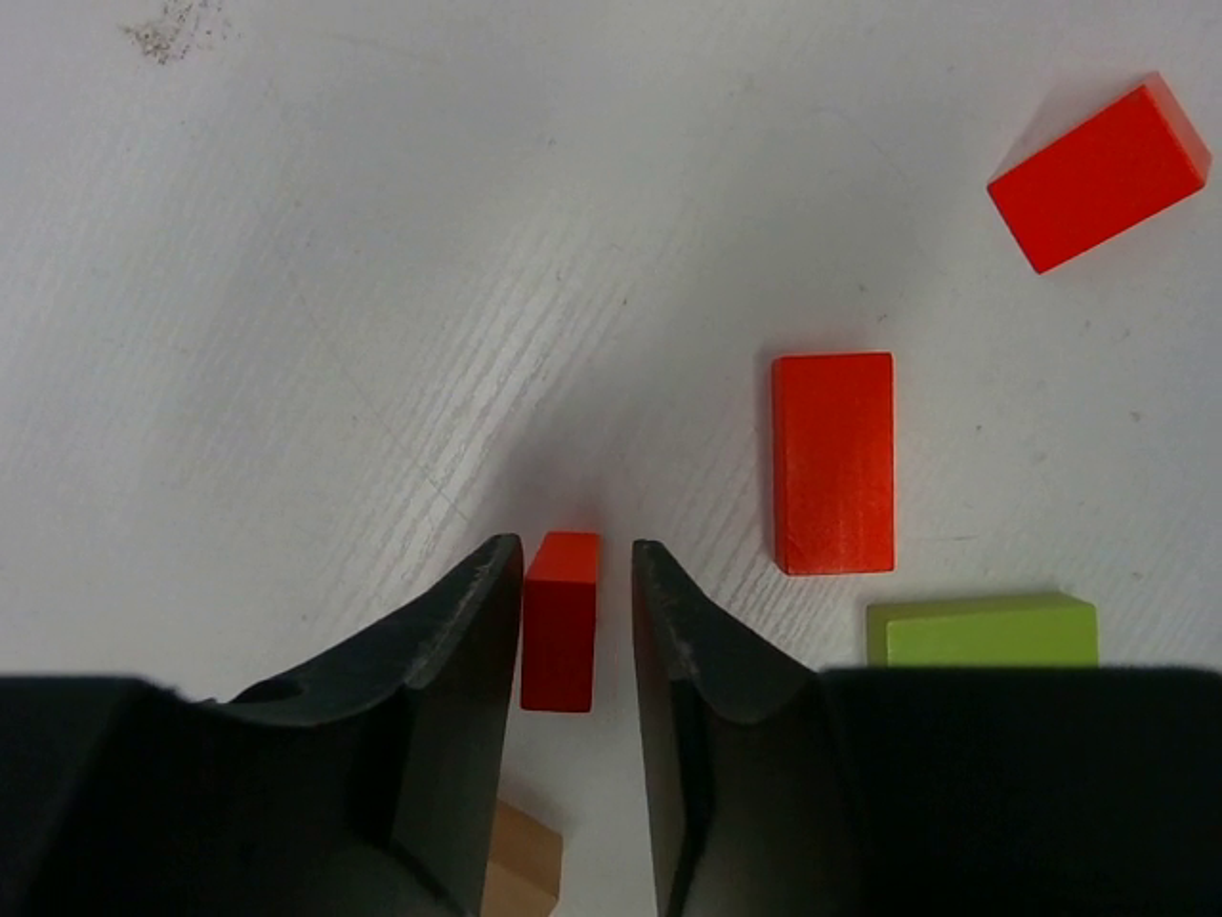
Prompt: Horizontally in the photo, is the path from the lime green block seen at (1051, 629) to the small red block seen at (562, 577) to the right or to the left?
Response: Left

Prompt: In the robot's view, is the small red block seen at (562, 577) narrower than 26 millimeters? (Y/N)
Response: Y

